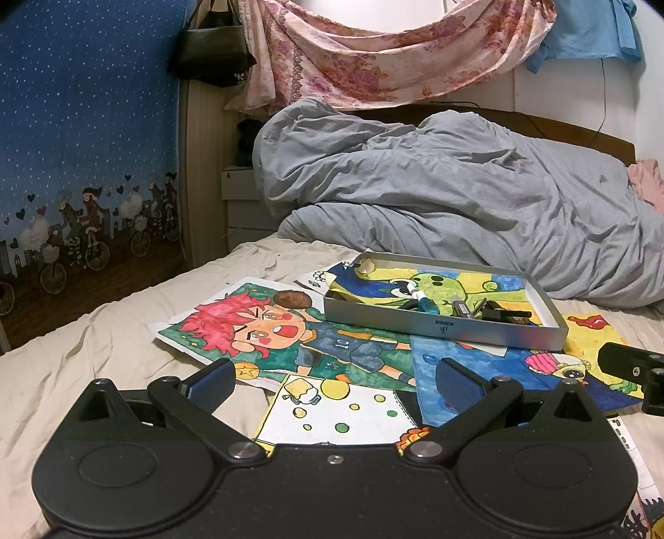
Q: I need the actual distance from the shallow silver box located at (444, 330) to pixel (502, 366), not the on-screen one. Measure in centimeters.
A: Roughly 9.1 cm.
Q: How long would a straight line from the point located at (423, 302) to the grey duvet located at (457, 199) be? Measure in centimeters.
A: It's about 32.2 cm.
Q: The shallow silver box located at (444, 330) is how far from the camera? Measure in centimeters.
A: About 38.3 cm from the camera.
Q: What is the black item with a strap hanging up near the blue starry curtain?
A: A handbag
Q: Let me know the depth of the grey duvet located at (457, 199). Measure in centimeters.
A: 63.9 cm or so.
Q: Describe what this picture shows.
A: A black gripper is held over a bed with colourful cartoon drawings, a shallow tray of small items and a rumpled grey duvet, with a patterned blue curtain to the left.
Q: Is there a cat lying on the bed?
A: No
